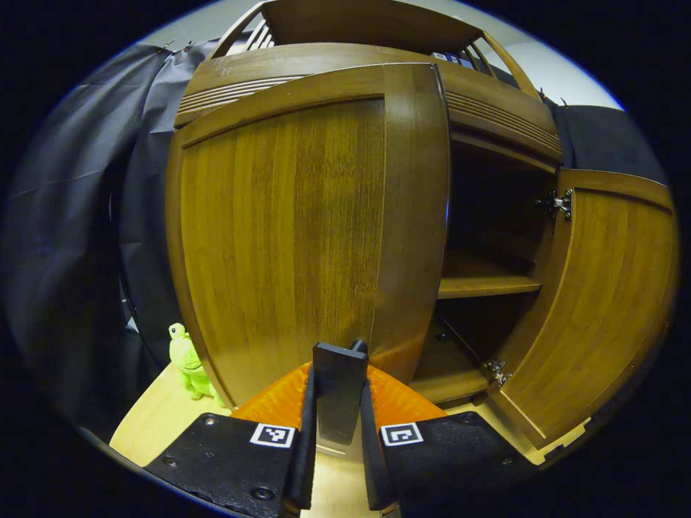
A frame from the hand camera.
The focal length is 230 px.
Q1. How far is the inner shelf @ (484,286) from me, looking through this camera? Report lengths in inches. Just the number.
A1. 10.3

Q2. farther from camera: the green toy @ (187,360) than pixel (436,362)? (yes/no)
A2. No

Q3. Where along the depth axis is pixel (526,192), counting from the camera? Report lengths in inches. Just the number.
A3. 11.4

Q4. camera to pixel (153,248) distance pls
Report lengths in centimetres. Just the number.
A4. 47.5

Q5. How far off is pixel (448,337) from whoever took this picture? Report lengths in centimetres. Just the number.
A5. 54.4

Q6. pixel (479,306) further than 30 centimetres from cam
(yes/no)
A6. Yes

